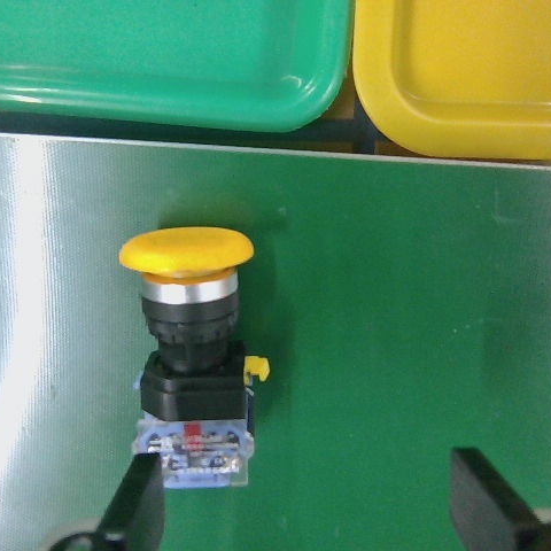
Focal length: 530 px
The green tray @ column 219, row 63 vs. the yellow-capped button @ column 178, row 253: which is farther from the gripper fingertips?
the green tray
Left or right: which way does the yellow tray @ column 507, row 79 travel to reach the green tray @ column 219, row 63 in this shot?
left
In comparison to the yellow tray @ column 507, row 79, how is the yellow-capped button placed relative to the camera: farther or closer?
closer
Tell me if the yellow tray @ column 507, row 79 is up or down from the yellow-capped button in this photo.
up
